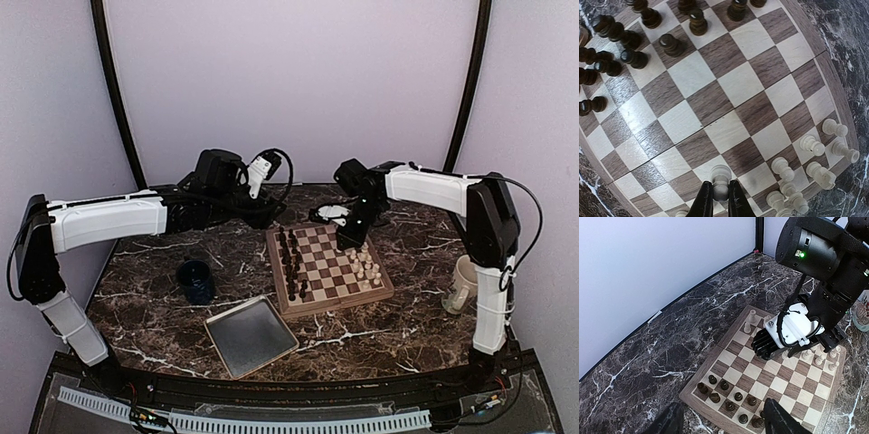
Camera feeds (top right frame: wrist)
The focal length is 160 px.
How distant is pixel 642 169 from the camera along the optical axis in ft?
0.436

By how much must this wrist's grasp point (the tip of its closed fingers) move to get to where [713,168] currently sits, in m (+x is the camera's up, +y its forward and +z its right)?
(0.003, 0.028, -0.006)

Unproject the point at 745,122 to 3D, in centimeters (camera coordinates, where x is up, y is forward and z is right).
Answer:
(-1.2, 13.1, 2.2)

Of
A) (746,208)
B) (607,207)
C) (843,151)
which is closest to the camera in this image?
(746,208)

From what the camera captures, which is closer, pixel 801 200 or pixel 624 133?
pixel 801 200

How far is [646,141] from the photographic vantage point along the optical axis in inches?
5.11

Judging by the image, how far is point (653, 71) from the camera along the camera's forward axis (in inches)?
4.83

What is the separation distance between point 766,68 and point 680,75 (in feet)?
0.240

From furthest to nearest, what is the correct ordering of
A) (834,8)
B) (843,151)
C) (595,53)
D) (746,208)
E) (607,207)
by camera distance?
(607,207) > (834,8) > (843,151) > (595,53) > (746,208)

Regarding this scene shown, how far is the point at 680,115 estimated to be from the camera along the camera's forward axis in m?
0.128

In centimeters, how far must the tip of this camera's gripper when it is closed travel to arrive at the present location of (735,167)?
4.4

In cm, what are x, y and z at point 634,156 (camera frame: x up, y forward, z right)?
(-4.7, 13.1, -8.3)

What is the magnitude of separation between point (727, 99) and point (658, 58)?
0.069m

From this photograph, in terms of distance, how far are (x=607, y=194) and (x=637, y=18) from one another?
0.237 m

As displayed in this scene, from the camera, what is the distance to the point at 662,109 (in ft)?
0.416

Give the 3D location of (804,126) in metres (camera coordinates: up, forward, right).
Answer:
(-0.017, 0.133, 0.081)

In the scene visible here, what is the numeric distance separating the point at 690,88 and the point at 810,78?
112 millimetres

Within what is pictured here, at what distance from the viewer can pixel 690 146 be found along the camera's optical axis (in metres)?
0.132

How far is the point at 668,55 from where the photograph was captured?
0.385 feet

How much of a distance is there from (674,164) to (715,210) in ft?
0.269

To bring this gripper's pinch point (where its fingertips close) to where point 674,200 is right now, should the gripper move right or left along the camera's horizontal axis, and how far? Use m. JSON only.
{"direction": "left", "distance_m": 0.048}

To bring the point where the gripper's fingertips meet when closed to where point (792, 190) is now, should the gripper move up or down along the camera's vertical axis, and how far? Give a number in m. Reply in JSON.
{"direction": "down", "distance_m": 0.027}

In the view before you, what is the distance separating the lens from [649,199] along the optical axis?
137 mm

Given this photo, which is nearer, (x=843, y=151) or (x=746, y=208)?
(x=746, y=208)

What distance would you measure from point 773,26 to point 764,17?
0.013 metres

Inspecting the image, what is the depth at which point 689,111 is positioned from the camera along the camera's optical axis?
12.8 cm
